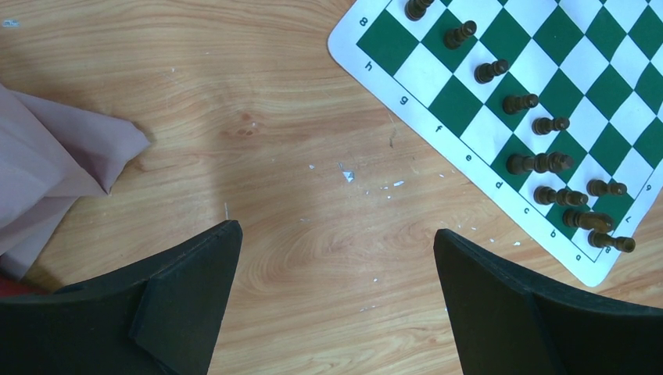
If you want to line up with the chessboard at (578,47), is it a left or a right move?
Answer:
right
What distance along the pointing axis separates the jaws from the small dark brown round-headed pawn at (517,103)? Give it in centimeters.
Answer:
15.1
In this wrist-cam shot, is the small dark brown round-headed pawn at (517,103) right of the fingers? True or false?
Answer:
true
Robot, how far forward along the tool axis is the chessboard at (578,47) from your fingertips? Give it in centimeters.
Answer:
21.4
